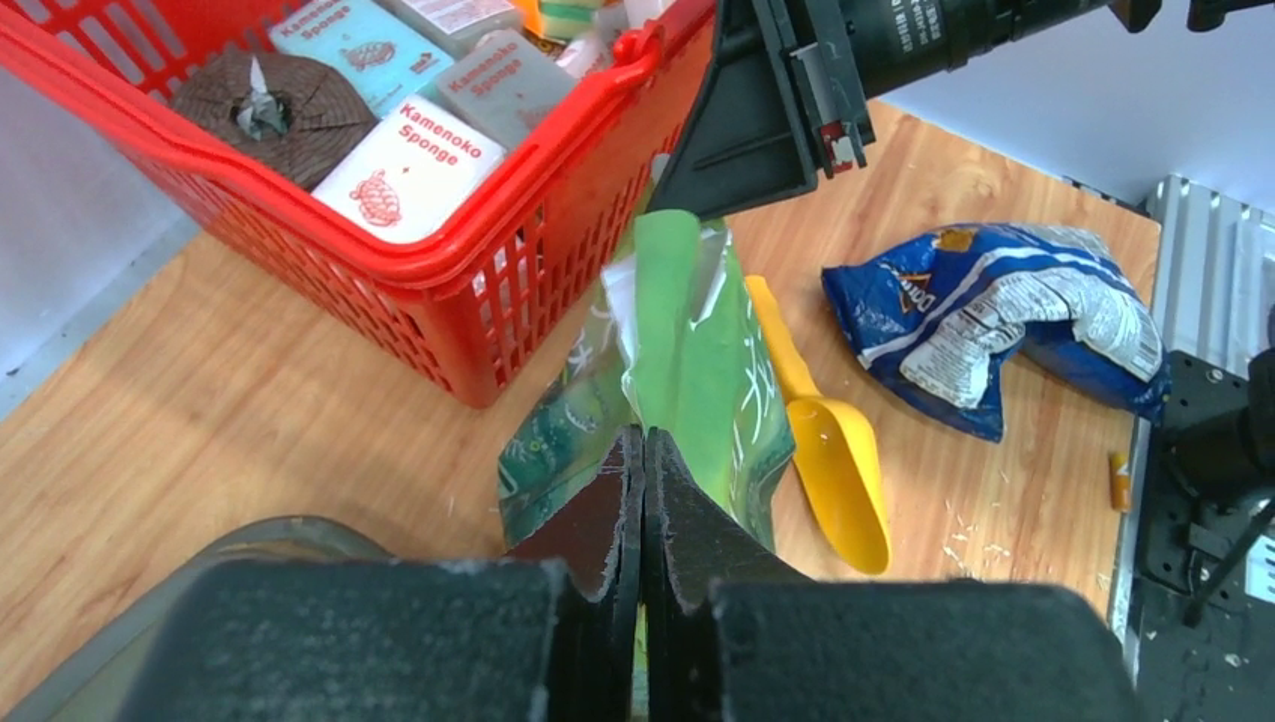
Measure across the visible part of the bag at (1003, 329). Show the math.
True size ≈ 20.9 cm
Edges: (852, 348), (1148, 311)
Apparent size = sqrt((1148 - 852)^2 + (348 - 311)^2) = 298 px
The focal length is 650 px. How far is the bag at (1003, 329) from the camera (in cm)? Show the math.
Depth = focal length * true size / apparent size = 650 * 20.9 / 298 = 45.6 cm
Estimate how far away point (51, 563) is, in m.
0.379
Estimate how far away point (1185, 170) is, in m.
0.624
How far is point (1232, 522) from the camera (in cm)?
46.3
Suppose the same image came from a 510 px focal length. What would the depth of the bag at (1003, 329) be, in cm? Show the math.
Depth = focal length * true size / apparent size = 510 * 20.9 / 298 = 35.8 cm
